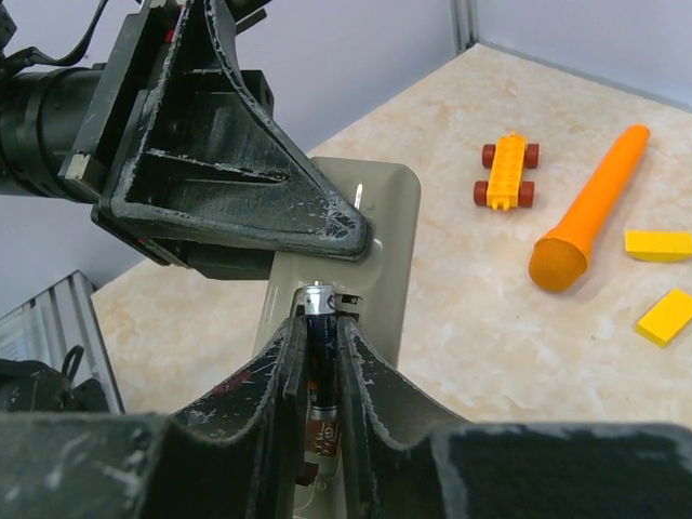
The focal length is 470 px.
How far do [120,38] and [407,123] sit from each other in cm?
54.0

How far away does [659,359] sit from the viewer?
381 millimetres

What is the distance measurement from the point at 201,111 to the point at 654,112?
1.903ft

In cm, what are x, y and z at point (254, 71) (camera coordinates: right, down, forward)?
(-4.3, -8.9, 22.0)

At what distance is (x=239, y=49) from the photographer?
622mm

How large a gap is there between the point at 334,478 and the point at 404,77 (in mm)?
768

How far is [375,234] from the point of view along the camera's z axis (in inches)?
6.26

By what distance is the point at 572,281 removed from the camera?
0.420m

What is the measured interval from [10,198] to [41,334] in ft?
0.584

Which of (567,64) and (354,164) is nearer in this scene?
(354,164)

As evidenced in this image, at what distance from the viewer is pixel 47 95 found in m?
0.185

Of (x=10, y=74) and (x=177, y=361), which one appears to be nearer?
(x=10, y=74)

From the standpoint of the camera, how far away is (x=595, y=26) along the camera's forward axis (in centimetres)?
60.7

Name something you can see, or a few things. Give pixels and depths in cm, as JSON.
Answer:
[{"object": "small orange toy car", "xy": [505, 174], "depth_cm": 51.9}, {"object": "dark battery", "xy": [320, 362], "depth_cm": 13.4}]

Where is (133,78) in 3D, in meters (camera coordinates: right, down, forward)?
(-0.078, -0.066, 0.169)

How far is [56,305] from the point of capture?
625 mm

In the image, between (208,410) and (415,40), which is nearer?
(208,410)

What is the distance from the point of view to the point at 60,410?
0.379m
